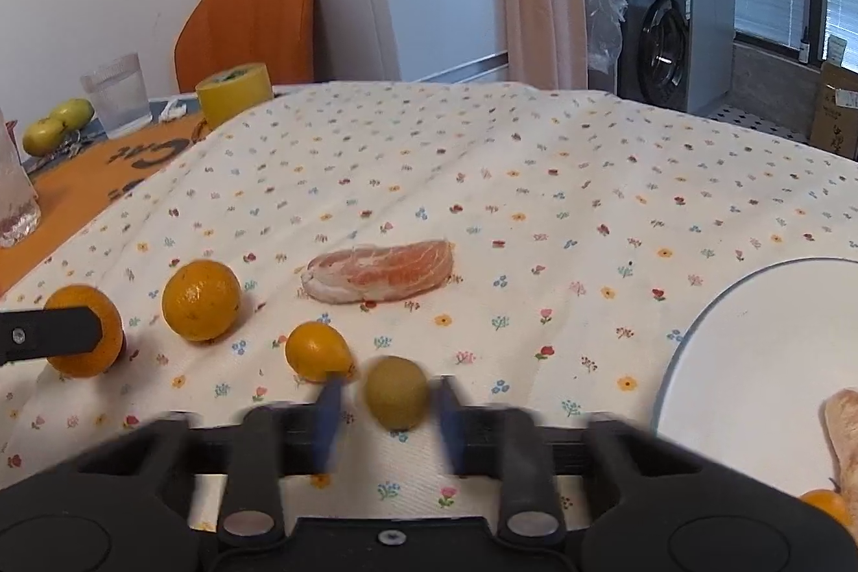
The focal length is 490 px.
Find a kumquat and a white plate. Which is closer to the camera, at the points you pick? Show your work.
Kumquat: at (317, 350), depth ≈ 18.6 cm
White plate: at (768, 347), depth ≈ 13.6 cm
Comparison: 13.6 < 18.6
Closer to the camera: white plate
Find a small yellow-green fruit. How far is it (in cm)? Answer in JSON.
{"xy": [396, 392], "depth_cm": 13.7}
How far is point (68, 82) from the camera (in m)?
0.95
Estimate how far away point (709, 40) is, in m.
1.65
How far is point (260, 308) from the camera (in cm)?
23.5
